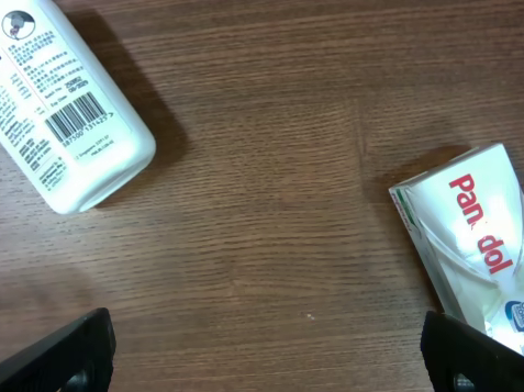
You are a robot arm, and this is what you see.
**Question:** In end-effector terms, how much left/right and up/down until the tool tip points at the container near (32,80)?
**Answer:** 4.2 inches left, 2.1 inches up

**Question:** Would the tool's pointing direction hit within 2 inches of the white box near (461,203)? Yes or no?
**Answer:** No

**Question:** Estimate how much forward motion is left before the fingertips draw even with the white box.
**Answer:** About 3.0 inches

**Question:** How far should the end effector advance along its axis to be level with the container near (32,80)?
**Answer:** About 3.5 inches

